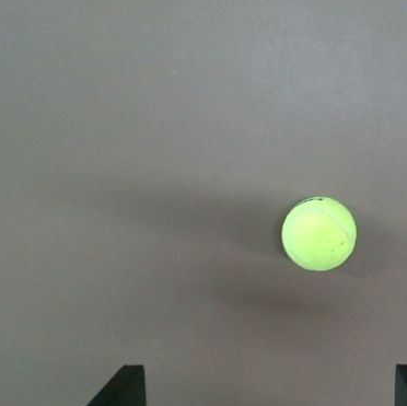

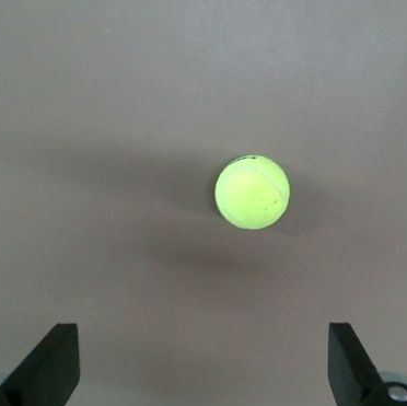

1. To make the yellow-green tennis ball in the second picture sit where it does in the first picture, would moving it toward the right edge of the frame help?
yes
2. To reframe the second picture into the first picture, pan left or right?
left
